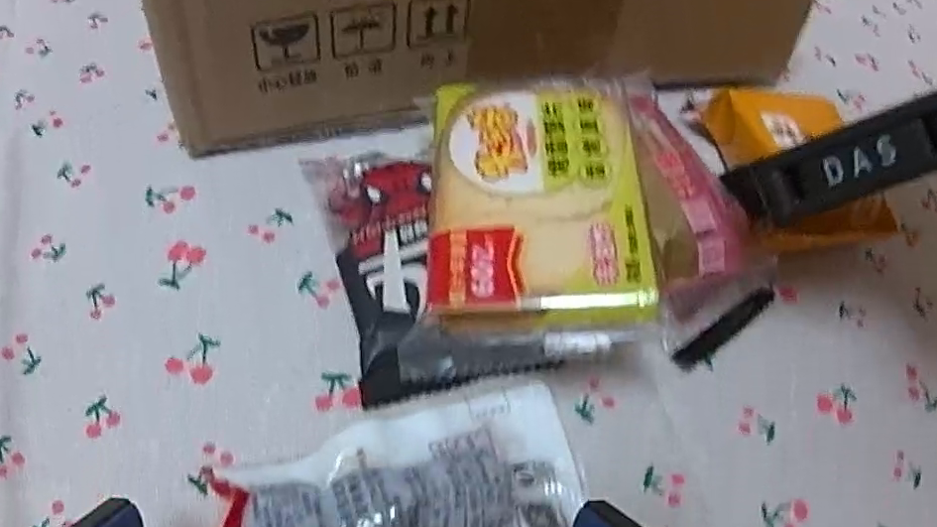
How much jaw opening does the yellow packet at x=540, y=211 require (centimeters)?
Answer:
Just about 5.5 centimetres.
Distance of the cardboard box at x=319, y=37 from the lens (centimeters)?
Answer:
Looks like 21.0 centimetres.
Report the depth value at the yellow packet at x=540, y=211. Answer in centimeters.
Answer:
Estimated at 18.2 centimetres.
